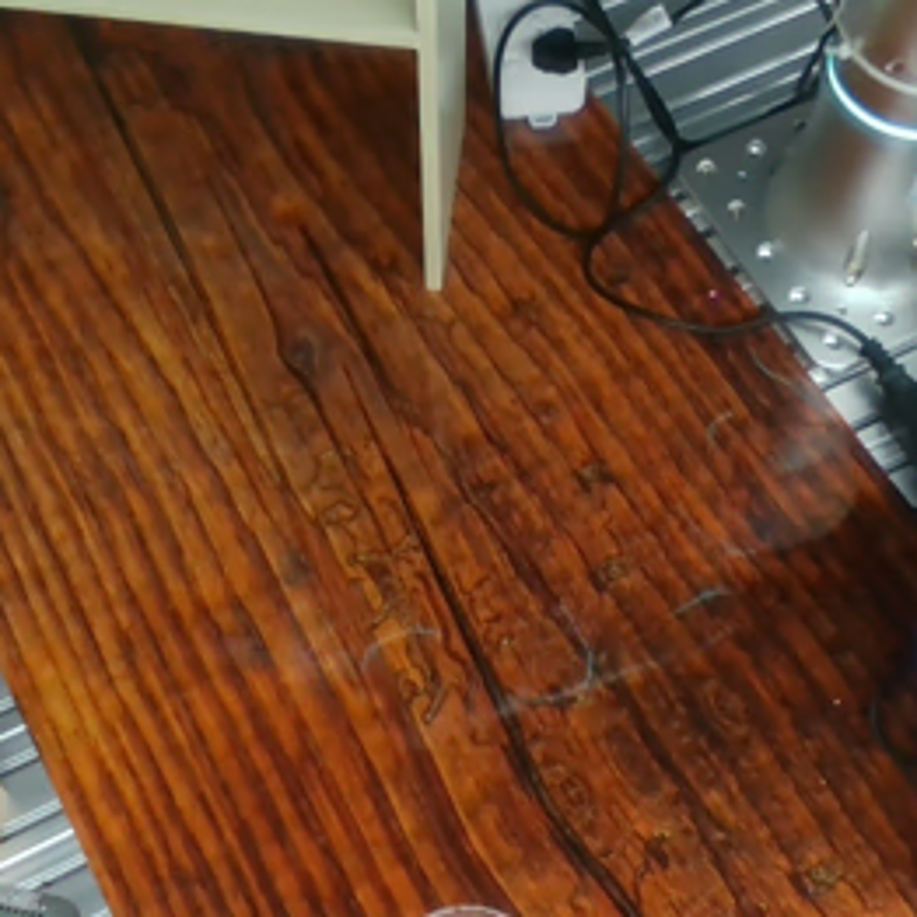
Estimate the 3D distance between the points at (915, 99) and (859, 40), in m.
0.05
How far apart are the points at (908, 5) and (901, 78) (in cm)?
5.8
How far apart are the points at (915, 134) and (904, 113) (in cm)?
2.0
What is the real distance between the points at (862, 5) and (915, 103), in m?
0.07
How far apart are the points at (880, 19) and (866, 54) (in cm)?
3.2
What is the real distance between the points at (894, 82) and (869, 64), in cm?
2.0
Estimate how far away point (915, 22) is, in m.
1.00
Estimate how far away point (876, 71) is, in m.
1.05
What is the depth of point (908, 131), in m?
1.07
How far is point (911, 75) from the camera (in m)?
1.03
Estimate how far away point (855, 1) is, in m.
1.04
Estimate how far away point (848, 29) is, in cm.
105.6
